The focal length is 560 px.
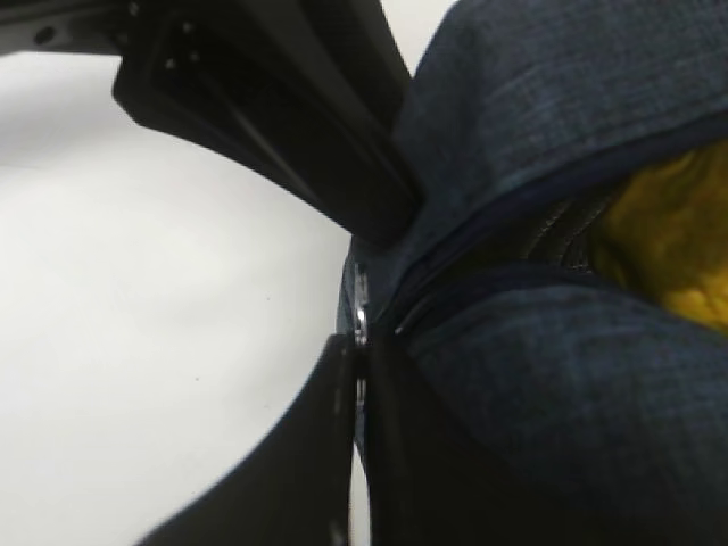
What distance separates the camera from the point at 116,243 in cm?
31.5

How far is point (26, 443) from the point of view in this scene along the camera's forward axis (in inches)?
9.39

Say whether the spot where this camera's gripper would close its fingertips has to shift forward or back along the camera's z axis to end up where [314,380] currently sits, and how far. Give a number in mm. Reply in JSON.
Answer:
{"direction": "back", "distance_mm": 26}

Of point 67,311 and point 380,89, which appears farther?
point 67,311

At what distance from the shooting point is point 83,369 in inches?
10.33

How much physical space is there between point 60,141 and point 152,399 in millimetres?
217

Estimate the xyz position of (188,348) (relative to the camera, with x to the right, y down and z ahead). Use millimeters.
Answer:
(-86, 46, 269)

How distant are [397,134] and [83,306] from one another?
22.3 centimetres

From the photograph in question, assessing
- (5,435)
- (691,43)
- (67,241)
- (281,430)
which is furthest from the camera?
(67,241)

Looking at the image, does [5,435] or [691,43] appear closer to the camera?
[691,43]

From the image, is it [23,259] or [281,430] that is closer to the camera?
[281,430]

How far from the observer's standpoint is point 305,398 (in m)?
0.09

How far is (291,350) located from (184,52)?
0.17m

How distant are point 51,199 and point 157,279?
0.10m

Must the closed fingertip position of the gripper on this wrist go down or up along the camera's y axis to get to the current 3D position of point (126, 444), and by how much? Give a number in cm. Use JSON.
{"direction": "down", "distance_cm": 5.6}

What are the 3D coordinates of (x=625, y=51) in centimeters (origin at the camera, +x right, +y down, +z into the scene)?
(4.8, -3.7, 10.4)

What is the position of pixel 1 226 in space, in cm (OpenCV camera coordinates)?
(-21.0, -1.5, 32.4)

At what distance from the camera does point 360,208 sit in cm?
13.3

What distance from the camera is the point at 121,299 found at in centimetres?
28.9

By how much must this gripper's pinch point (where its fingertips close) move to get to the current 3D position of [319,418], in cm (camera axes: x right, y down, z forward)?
(-0.6, -0.1, -3.7)

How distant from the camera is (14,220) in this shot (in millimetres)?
328

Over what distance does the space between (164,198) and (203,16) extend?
24.6 centimetres

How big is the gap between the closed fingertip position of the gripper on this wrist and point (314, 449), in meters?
0.05

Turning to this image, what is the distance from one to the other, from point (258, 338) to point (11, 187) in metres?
0.20

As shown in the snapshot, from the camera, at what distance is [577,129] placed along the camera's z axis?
0.10 metres

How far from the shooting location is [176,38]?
117 millimetres

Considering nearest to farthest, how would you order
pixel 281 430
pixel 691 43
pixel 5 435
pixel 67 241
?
pixel 281 430, pixel 691 43, pixel 5 435, pixel 67 241
